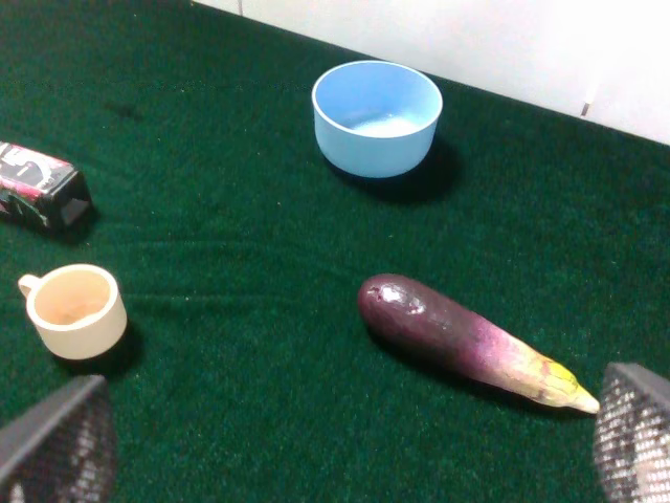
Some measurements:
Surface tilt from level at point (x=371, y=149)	82°
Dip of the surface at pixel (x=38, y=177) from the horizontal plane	1°
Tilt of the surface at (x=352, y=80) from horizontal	75°
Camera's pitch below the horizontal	47°
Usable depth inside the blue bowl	5.1 centimetres
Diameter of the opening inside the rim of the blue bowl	11.5 centimetres
